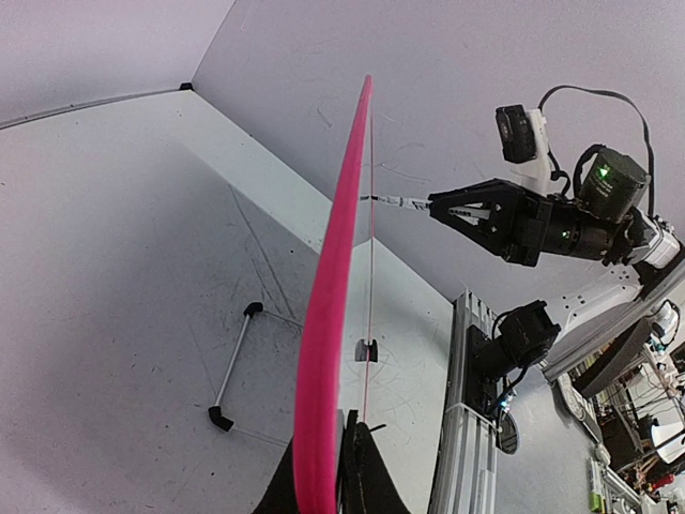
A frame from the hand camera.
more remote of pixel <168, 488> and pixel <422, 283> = Pixel <422, 283>.
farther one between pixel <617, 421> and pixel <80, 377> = Pixel <617, 421>.
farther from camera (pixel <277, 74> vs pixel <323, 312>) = Pixel <277, 74>.
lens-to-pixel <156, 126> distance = 527 mm.
